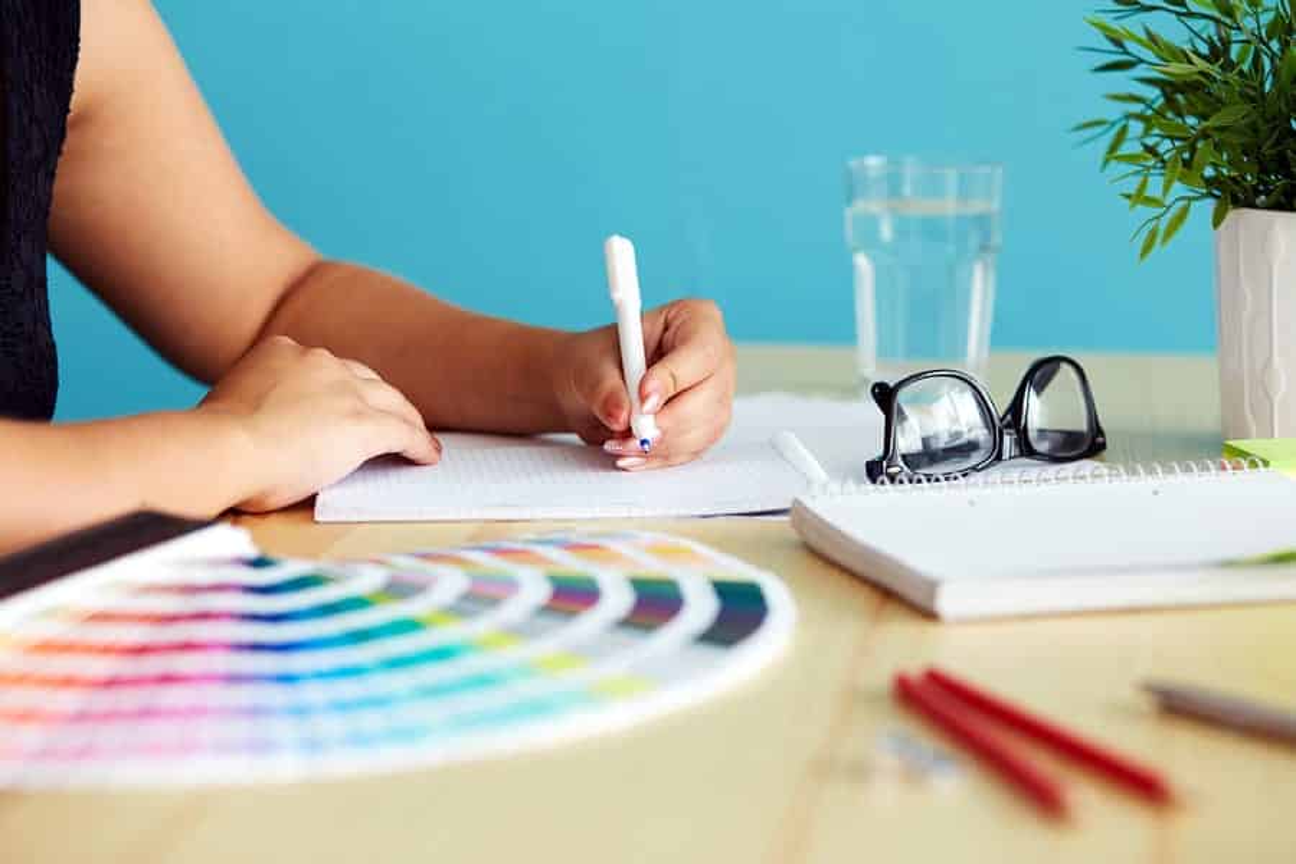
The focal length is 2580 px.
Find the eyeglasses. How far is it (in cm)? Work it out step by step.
Location: (978, 428)
Endpoints: (883, 434), (1096, 411)
Size in the image = √((1096 − 883)² + (434 − 411)²) = 214 px
Actual size ≈ 12.2 cm
Depth = focal length × actual size ÷ size in the image = 2580 × 12.2 ÷ 214 = 147.1 cm
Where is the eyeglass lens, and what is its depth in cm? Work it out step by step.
Location: (1057, 412)
Endpoints: (1051, 363), (1063, 457)
Size in the image = √((1063 − 1051)² + (457 − 363)²) = 95 px
Actual size ≈ 5.5 cm
Depth = focal length × actual size ÷ size in the image = 2580 × 5.5 ÷ 95 = 149.4 cm
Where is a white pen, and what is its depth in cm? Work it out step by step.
Location: (630, 330)
Endpoints: (615, 235), (647, 451)
Size in the image = √((647 − 615)² + (451 − 235)²) = 218 px
Actual size ≈ 12.4 cm
Depth = focal length × actual size ÷ size in the image = 2580 × 12.4 ÷ 218 = 146.8 cm
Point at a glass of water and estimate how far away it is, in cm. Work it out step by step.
Location: (923, 262)
Endpoints: (920, 369), (923, 162)
Size in the image = √((923 − 920)² + (369 − 162)²) = 207 px
Actual size ≈ 14.7 cm
Depth = focal length × actual size ÷ size in the image = 2580 × 14.7 ÷ 207 = 183.2 cm
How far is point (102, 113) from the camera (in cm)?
169.8
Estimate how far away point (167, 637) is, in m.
1.11
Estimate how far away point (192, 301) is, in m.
1.76
